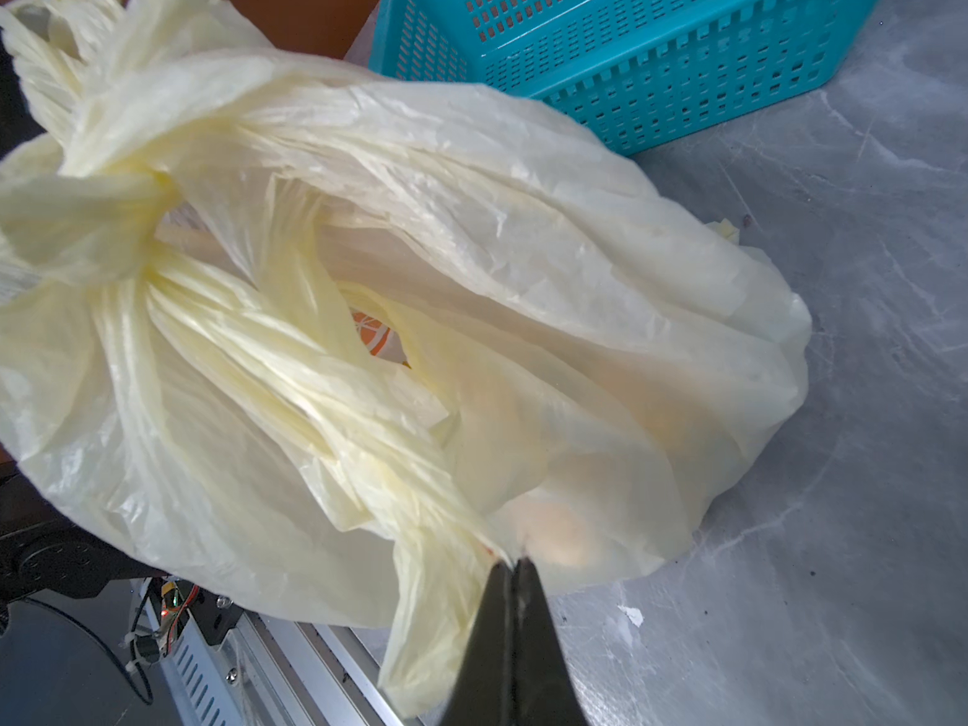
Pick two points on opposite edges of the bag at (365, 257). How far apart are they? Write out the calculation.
Actual size ≈ 14.3 cm
Edge pixels: (181, 575), (466, 85)
Size in pixels = √((466 - 181)² + (575 - 85)²) = 567 px
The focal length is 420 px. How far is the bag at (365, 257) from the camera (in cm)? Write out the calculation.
Distance = focal length × actual size / size in pixels = 420 × 14.3 / 567 = 10.6 cm
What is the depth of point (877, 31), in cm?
27.8
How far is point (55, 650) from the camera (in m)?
0.439
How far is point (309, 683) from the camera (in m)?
0.301
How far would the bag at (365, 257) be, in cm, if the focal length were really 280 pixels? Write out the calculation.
Distance = focal length × actual size / size in pixels = 280 × 14.3 / 567 = 7.1 cm
